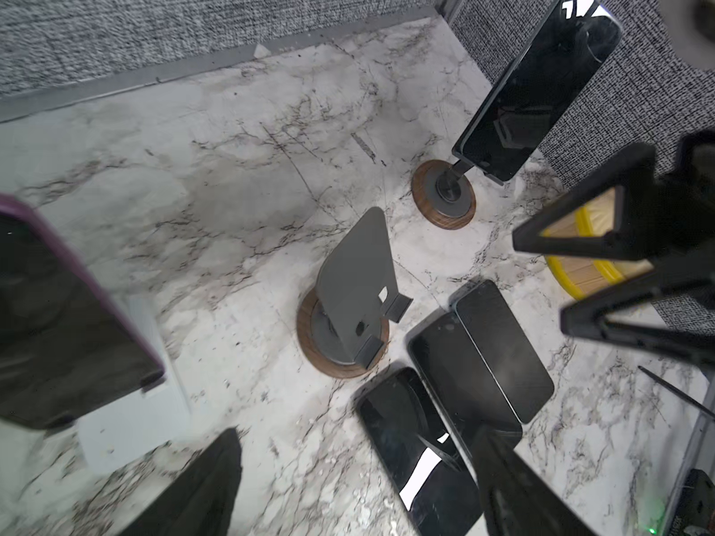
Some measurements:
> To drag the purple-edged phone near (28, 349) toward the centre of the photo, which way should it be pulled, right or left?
Right.
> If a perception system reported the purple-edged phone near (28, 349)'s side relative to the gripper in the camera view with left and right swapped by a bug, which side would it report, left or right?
Right.
